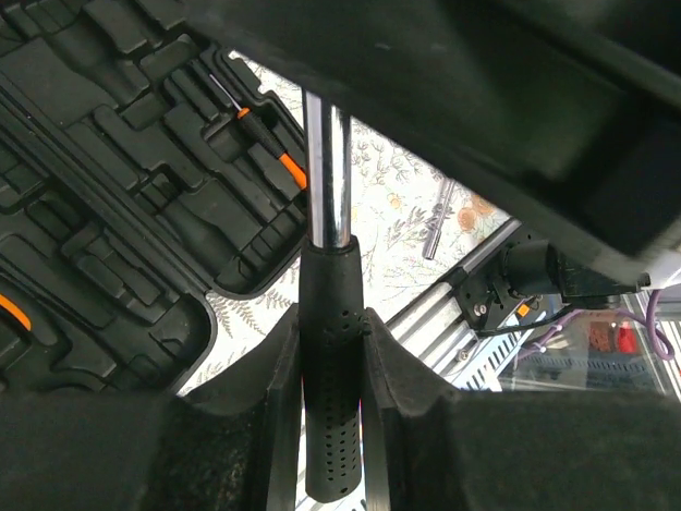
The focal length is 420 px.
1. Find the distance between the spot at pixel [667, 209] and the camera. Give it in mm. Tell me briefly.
Along the camera's viewing axis, the spot at pixel [667, 209] is 62 millimetres out.
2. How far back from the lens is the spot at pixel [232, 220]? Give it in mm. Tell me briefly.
The camera sees the spot at pixel [232, 220] at a depth of 324 millimetres.
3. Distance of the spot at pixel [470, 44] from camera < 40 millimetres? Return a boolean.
false
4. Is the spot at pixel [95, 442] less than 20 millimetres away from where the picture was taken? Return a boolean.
false
